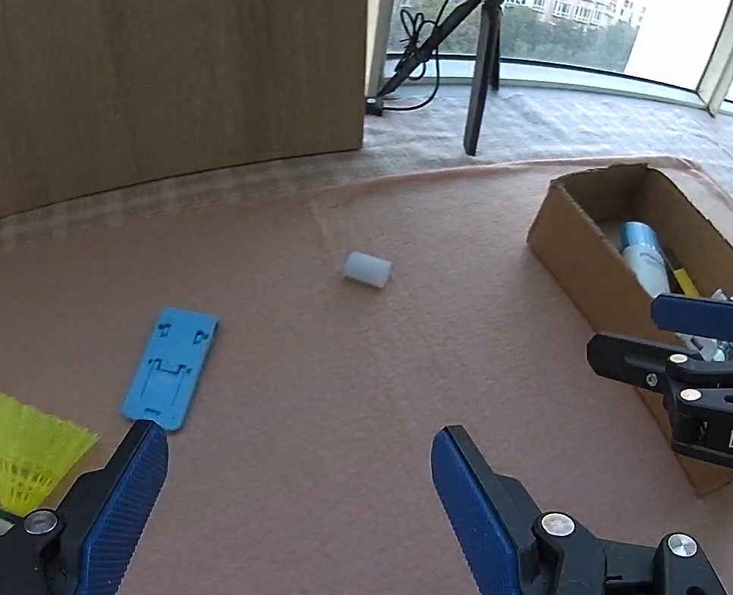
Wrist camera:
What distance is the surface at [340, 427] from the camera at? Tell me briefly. Close to 25.3 cm.
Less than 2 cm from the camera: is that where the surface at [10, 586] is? no
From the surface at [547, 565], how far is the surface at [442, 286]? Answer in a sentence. I'd say 26.7 cm.
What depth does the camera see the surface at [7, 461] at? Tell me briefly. About 16.8 cm.
